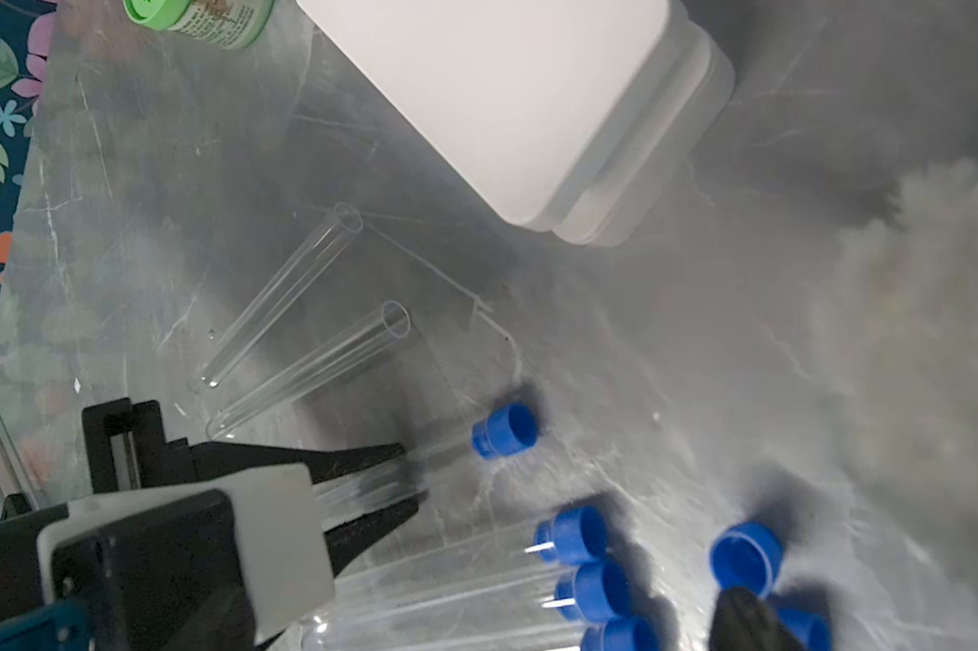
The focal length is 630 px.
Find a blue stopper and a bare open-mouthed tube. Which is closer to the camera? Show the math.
Blue stopper: at (505, 432), depth ≈ 21.4 cm
Bare open-mouthed tube: at (342, 224), depth ≈ 29.1 cm
Depths: 21.4 < 29.1
Answer: blue stopper
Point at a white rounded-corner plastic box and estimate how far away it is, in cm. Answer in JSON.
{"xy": [537, 52], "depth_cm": 16.5}
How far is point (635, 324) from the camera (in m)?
0.198
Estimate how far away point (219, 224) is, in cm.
35.7
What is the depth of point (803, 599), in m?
0.164
